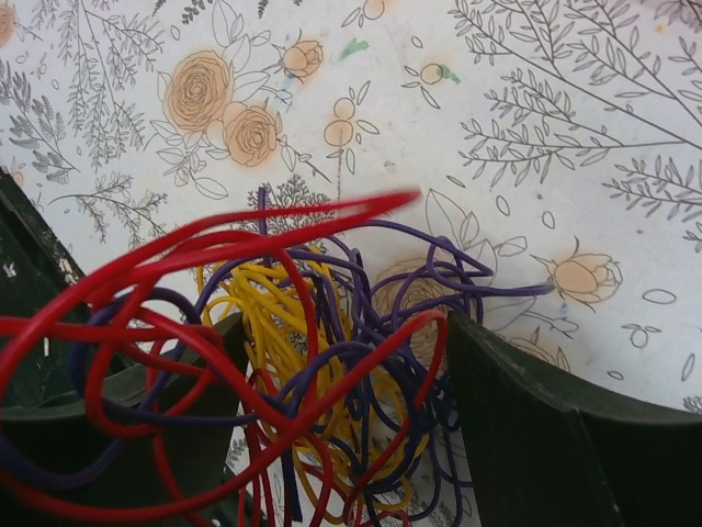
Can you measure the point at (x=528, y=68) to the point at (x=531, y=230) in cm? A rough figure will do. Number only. 6
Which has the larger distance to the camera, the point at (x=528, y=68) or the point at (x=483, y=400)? point at (x=528, y=68)
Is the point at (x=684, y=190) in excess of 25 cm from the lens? No
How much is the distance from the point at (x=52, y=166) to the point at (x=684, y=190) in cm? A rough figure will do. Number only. 30
